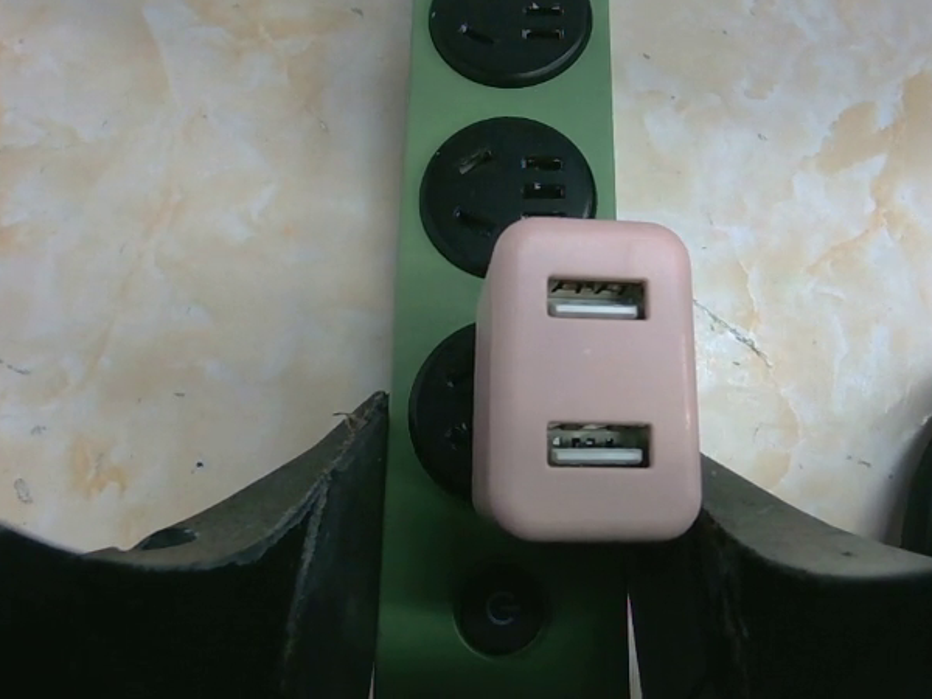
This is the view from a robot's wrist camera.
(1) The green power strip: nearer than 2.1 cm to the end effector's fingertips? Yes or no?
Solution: No
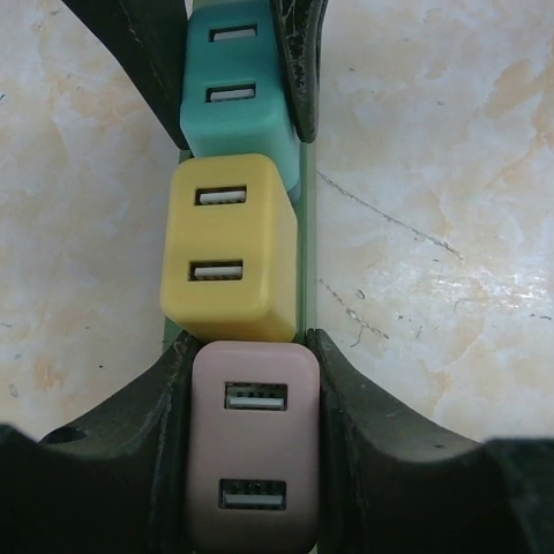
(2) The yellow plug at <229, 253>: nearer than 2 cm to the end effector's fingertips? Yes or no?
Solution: No
